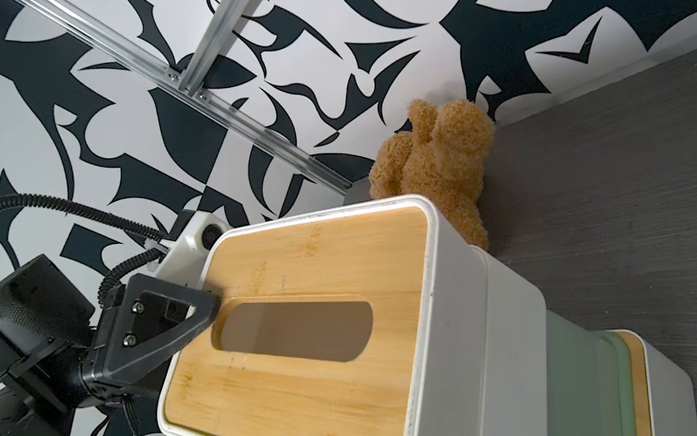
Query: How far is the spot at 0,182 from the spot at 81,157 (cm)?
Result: 11.8 cm
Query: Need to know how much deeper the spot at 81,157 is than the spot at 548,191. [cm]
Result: 22.0 cm
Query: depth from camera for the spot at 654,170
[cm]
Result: 43.4 cm
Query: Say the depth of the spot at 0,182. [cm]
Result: 68.7 cm
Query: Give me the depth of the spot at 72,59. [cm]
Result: 77.2 cm
